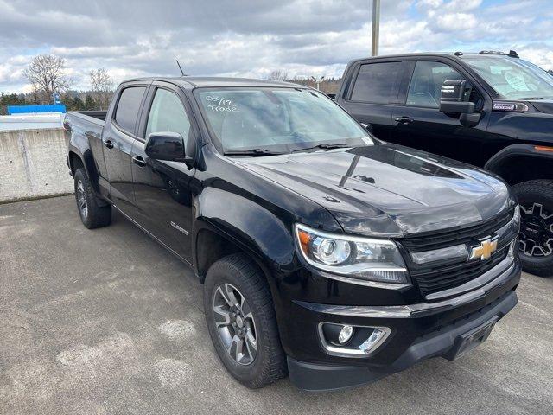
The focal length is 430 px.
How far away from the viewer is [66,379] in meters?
2.65

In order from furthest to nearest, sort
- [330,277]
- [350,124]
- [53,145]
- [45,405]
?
[53,145] > [350,124] > [45,405] > [330,277]

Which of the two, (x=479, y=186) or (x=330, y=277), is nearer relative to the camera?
(x=330, y=277)

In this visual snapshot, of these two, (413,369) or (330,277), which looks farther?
(413,369)

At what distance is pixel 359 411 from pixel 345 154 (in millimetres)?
1659

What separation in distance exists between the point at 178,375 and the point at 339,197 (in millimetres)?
1545

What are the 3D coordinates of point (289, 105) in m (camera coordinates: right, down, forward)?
(0.11, -0.84, 3.53)

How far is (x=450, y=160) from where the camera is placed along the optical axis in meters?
3.18

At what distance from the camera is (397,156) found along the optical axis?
10.1 ft

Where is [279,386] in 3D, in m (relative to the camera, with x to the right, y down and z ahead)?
(0.02, 1.08, 2.58)

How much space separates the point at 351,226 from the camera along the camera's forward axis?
199 cm

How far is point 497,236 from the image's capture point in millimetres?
2357

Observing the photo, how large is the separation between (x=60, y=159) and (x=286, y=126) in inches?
221

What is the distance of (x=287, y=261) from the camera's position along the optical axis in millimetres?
2037

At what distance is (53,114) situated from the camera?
78.6 ft

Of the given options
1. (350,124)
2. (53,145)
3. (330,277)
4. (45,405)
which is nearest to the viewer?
(330,277)

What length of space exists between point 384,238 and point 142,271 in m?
2.95

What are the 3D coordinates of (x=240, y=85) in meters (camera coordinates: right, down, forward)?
(-0.30, -1.01, 3.51)

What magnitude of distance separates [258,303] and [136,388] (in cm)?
101

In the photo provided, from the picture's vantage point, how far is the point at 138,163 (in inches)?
144

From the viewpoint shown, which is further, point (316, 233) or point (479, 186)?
point (479, 186)

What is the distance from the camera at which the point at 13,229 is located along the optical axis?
566 centimetres

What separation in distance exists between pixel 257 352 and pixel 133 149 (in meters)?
2.26
